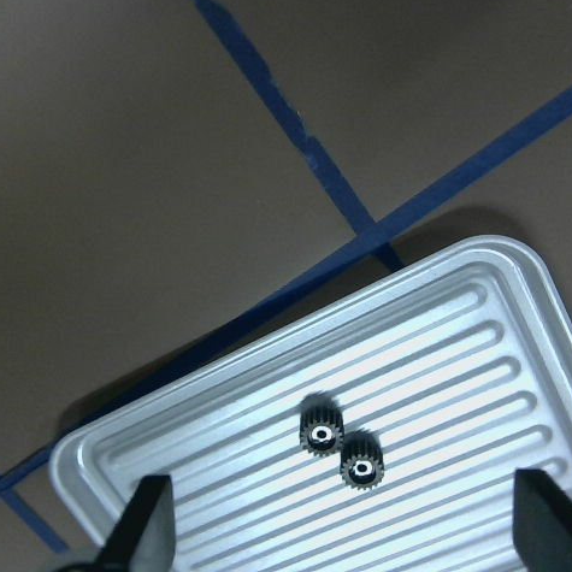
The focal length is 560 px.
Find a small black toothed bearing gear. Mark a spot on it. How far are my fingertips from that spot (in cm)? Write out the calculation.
Where the fingertips would meet: pixel (339, 484), depth: about 16.0 cm
Small black toothed bearing gear: pixel (361, 469), depth: about 27.7 cm
Ahead = object depth - fingertip depth = 27.7 - 16.0 = 11.7 cm
Right of the fingertips: about 1.9 cm
Down from the fingertips: about 3.4 cm
Straight-line distance = sqrt(ahead^2 + right^2 + down^2) = sqrt(11.7^2 + 1.9^2 + 3.4^2) = 12.3 cm
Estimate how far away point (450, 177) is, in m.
0.242
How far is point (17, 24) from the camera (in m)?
0.236
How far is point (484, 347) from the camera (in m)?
0.263
